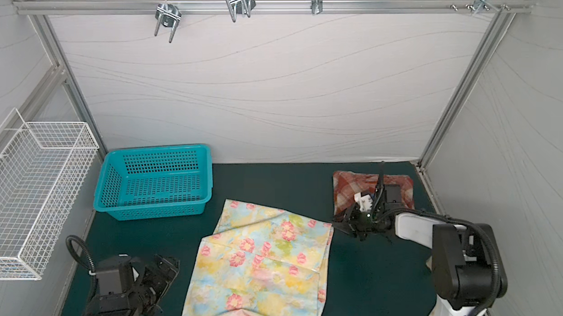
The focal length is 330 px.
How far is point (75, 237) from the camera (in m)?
0.604
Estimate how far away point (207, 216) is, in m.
1.097
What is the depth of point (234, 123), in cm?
112.4
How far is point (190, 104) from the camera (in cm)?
106.7
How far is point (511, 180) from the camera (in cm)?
85.8
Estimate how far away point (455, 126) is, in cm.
112.0
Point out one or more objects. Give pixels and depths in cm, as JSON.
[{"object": "teal plastic basket", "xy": [172, 181], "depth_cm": 118.8}, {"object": "white wire basket", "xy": [9, 213], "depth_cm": 70.1}]
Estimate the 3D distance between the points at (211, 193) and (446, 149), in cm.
83.5
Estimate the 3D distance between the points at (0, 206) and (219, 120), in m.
0.651
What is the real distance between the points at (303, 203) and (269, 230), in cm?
18.9
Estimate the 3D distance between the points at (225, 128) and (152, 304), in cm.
65.5
